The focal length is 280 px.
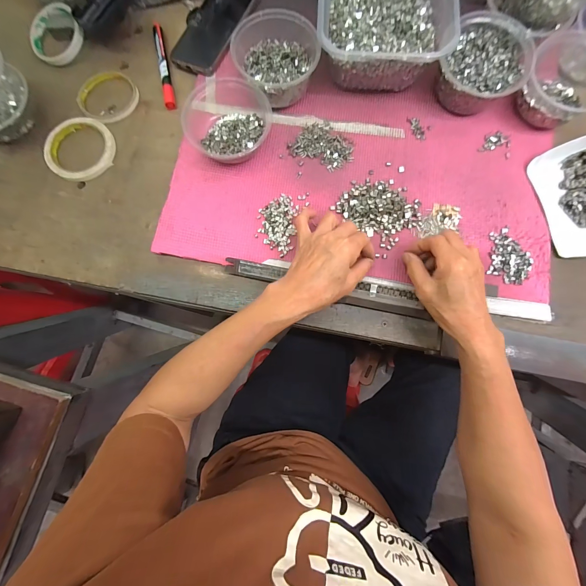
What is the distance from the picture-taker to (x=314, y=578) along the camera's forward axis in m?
0.22

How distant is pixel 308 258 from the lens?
31.1cm

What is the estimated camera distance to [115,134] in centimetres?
42.2

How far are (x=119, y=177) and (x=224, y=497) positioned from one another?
0.43 metres

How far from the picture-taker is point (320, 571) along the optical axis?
225mm

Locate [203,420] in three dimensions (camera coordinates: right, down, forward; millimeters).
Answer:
(-291, 414, 922)

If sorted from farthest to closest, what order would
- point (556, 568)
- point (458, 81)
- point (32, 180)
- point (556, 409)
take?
point (556, 409) > point (32, 180) > point (458, 81) > point (556, 568)

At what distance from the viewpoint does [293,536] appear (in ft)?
0.80

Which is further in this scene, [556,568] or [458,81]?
[458,81]

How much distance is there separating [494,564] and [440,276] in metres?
0.28

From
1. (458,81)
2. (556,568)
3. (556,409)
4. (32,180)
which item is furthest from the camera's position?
(556,409)

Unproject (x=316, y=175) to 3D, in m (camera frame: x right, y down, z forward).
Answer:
(0.033, -0.165, 0.400)

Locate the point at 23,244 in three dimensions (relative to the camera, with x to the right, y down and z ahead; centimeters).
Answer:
(-38.0, -6.9, 40.1)

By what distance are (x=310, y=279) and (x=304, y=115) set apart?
0.27m

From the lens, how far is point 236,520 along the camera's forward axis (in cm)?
23.8

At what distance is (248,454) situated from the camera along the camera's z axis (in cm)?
42.7

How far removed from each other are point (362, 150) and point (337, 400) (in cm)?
44.4

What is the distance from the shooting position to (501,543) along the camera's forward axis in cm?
27.8

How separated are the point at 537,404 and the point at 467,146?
861 millimetres

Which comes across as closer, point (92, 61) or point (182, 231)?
point (182, 231)

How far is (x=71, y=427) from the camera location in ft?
1.42

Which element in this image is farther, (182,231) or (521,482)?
(182,231)

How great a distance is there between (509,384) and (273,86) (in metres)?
0.45
